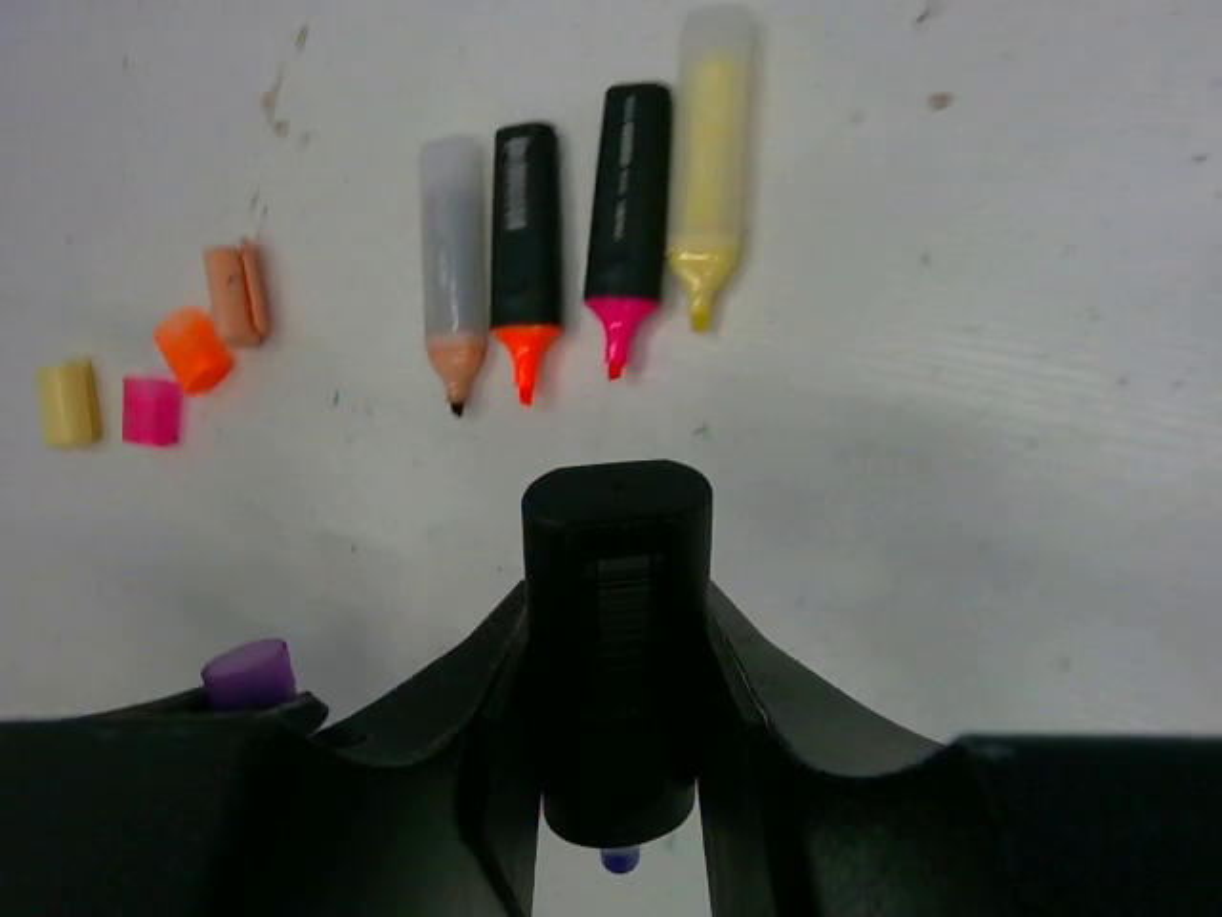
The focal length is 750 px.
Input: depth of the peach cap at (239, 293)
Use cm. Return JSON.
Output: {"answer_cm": 30.8}
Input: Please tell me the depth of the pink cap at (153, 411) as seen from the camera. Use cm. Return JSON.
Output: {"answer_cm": 33.9}
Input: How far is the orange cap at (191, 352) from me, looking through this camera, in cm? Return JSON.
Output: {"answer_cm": 32.4}
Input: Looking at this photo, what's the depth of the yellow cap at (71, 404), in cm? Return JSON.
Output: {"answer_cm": 35.4}
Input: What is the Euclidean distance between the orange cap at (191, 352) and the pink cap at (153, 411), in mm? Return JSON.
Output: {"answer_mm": 39}
